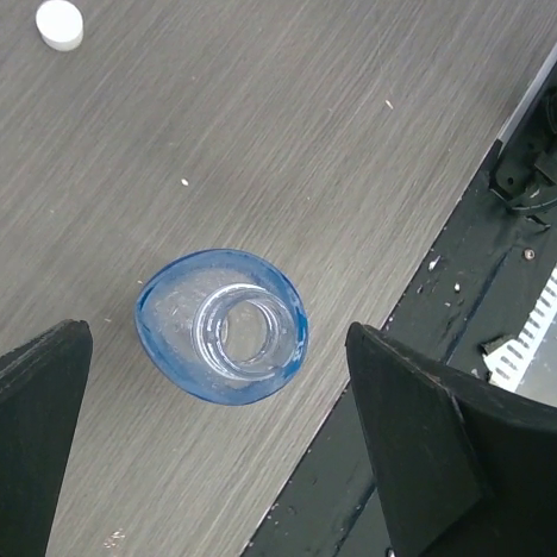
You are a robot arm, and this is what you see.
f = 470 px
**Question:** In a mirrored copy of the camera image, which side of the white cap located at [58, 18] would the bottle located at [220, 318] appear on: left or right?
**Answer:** Left.

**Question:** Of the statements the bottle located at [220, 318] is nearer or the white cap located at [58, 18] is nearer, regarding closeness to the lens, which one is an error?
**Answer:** The white cap is nearer.

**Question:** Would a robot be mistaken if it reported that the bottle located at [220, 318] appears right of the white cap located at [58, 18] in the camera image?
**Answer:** No.

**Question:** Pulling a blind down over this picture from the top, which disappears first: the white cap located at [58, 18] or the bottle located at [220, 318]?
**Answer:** The white cap.

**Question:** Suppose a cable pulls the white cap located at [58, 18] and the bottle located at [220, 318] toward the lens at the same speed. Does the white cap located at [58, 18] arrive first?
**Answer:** No.

